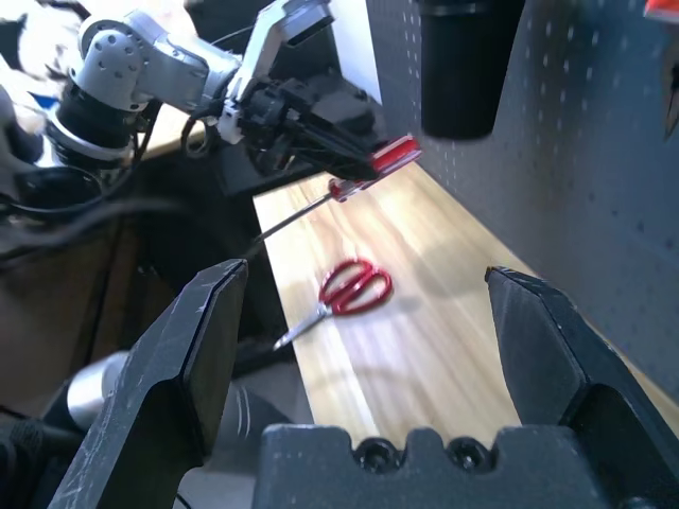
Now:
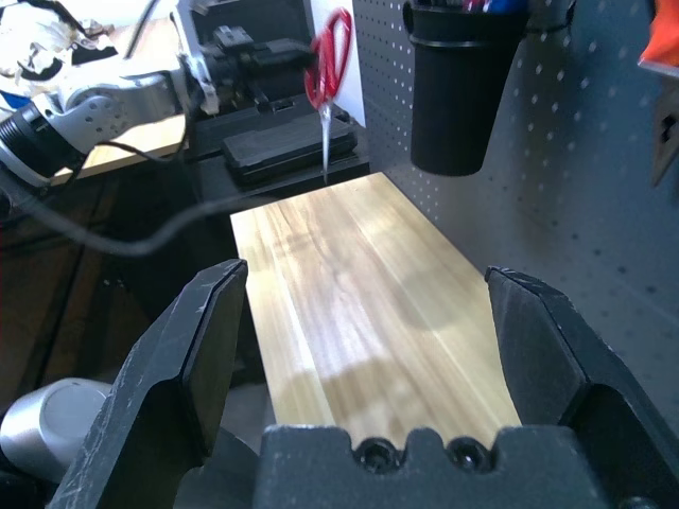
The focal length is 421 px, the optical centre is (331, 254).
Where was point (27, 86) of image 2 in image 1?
[55, 87]
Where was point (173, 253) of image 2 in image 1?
[201, 240]
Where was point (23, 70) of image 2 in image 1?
[51, 72]
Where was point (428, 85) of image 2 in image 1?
[434, 53]
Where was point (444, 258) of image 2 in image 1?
[464, 228]
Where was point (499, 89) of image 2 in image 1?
[506, 52]
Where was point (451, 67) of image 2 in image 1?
[456, 33]
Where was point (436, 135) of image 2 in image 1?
[445, 102]
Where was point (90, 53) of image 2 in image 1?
hidden
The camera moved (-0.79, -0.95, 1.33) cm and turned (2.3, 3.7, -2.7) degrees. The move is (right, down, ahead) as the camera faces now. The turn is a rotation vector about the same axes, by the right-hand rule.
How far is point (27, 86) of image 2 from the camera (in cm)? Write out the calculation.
Same point in image 1: (55, 87)
Lens distortion: small
With the camera's turn undone = (55, 87) rotated by (-2.3, -3.7, 2.7) degrees = (27, 85)
Shift in y = 85 - 86 = -1 px, too small to triangulate
Estimated depth ≈ 113.7 cm
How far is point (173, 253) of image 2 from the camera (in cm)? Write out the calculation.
Same point in image 1: (201, 240)
Lens distortion: small
With the camera's turn undone = (201, 240) rotated by (-2.3, -3.7, 2.7) degrees = (171, 250)
Shift in y = 250 - 253 = -3 px, too small to triangulate
Estimated depth ≈ 99.4 cm
